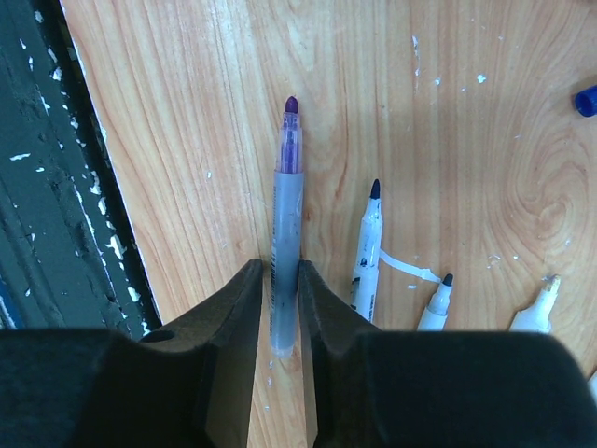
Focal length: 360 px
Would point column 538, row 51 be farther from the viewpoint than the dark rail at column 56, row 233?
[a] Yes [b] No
b
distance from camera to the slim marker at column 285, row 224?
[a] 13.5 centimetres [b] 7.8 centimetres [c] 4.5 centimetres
a
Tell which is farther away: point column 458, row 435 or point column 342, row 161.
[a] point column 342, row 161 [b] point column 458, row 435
a
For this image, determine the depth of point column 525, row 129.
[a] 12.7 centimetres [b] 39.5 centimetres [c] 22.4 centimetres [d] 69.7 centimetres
a
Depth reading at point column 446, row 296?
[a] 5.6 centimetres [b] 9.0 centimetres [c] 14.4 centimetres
c
